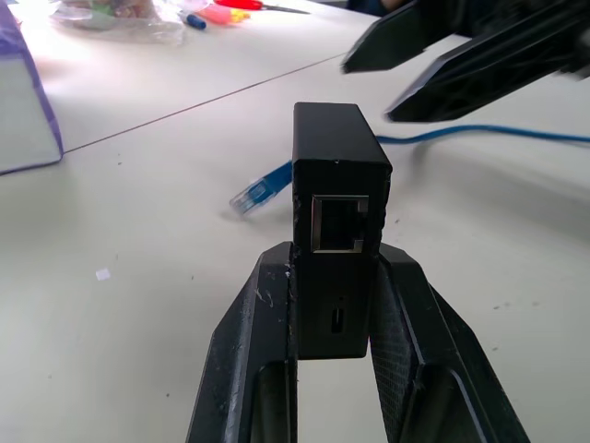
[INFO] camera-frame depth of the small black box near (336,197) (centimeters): 8
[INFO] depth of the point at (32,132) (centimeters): 19
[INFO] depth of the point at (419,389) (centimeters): 6
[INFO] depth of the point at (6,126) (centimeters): 19
